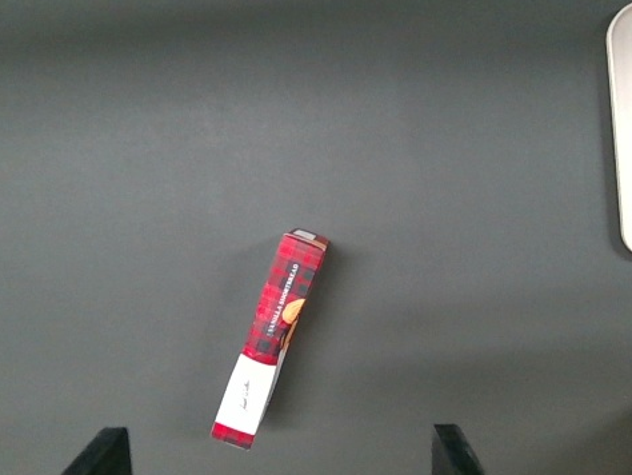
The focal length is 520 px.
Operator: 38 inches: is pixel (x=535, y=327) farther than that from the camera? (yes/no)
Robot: no
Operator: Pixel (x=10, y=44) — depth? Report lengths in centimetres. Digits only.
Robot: 55.7
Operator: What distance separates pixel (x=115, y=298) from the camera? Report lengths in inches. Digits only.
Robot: 22.4
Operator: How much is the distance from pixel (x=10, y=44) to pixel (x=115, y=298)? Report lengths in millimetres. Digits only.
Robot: 291
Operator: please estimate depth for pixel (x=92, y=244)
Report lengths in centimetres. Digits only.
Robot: 56.7
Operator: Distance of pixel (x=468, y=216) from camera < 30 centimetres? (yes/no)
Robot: no
